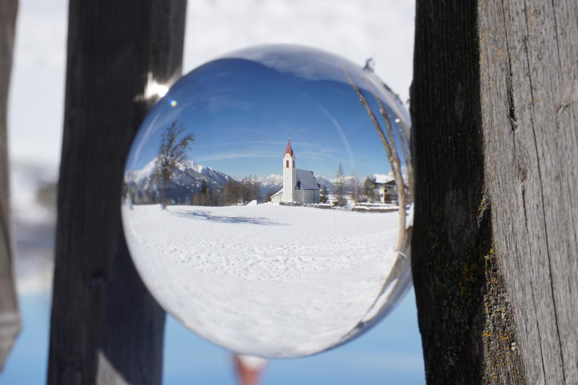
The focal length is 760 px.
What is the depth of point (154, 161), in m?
0.202
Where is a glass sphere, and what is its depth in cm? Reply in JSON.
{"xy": [274, 199], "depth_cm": 19.4}
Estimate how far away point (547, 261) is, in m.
0.174
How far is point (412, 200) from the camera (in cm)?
19.8
